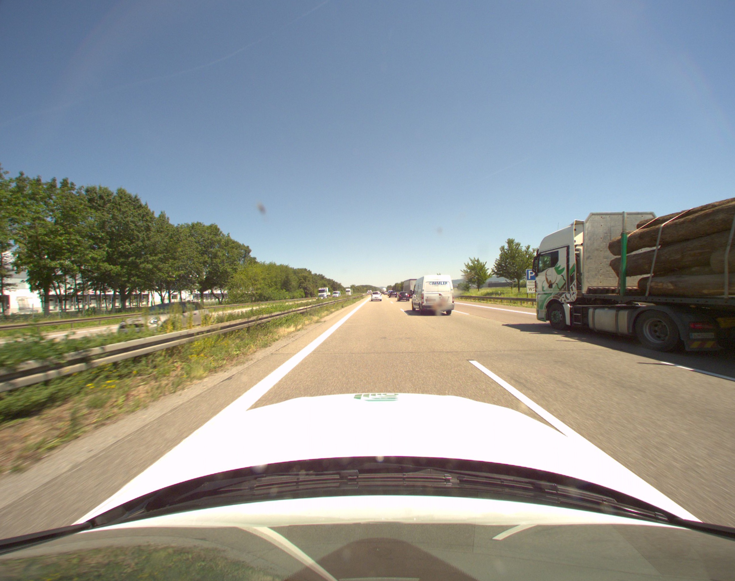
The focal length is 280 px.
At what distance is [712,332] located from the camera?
5.56 meters

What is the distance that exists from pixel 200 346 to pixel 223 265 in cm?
6165

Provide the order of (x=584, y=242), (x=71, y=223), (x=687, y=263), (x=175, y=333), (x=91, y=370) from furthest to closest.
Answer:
(x=71, y=223), (x=584, y=242), (x=687, y=263), (x=175, y=333), (x=91, y=370)

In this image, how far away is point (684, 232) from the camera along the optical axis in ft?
21.0

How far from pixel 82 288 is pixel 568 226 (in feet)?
238

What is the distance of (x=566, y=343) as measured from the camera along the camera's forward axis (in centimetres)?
739

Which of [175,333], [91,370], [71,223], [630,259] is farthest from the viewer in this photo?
[71,223]

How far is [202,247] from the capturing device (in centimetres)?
5699

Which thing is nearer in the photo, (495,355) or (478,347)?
(495,355)

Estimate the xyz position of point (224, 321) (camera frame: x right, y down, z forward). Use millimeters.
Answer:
(-4197, 918, 7782)

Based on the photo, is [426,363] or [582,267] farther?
[582,267]

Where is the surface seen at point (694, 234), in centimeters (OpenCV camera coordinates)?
(725, -121, 619)

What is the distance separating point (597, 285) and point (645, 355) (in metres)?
3.02

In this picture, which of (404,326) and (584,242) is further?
(404,326)

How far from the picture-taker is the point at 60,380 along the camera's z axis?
378 centimetres

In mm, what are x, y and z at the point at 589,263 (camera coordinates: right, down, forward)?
(6821, -792, 8635)

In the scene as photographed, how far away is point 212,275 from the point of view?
5893 cm

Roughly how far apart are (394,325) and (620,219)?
319 inches

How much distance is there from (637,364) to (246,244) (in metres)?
82.7

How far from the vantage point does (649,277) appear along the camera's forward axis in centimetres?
801

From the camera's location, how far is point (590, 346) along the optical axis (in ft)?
23.0

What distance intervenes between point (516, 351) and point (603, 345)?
102 inches

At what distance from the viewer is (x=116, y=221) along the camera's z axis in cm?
3694
